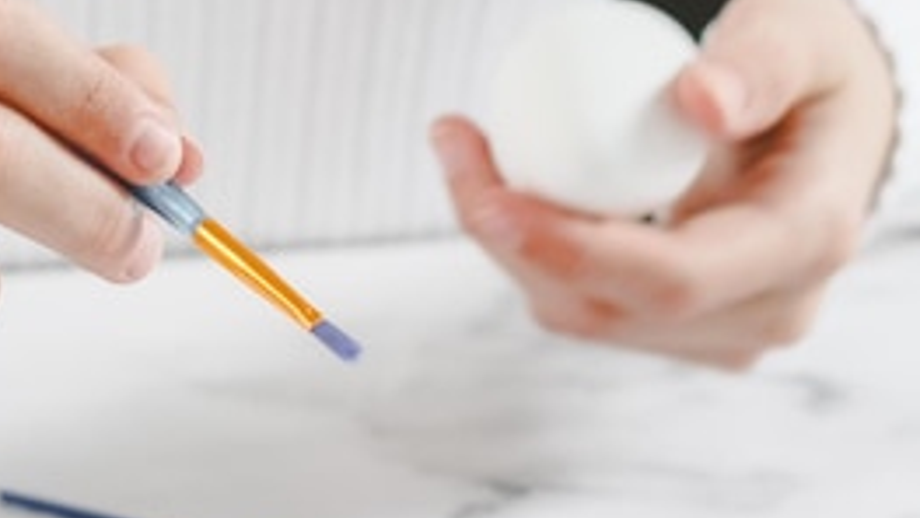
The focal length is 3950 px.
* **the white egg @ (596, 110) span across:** 4 cm
